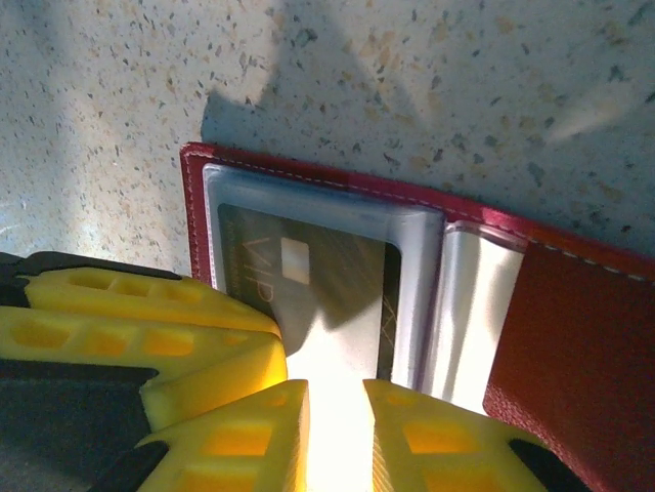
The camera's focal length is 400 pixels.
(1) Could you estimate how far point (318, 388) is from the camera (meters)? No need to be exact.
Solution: About 0.11 m.
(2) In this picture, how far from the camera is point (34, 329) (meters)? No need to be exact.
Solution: About 0.08 m.
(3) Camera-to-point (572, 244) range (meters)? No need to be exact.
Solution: About 0.07 m.
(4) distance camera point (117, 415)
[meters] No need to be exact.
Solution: About 0.07 m.
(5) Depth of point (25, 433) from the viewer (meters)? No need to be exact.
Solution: About 0.07 m.
